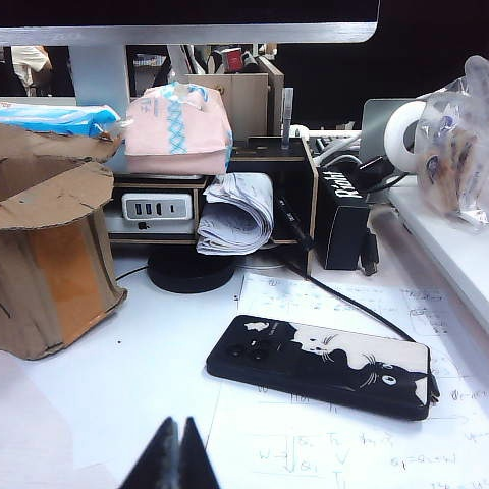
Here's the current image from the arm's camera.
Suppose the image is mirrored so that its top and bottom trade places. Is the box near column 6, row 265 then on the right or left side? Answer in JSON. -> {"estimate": "left"}
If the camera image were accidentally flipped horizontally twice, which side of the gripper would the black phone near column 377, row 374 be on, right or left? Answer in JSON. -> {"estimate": "right"}
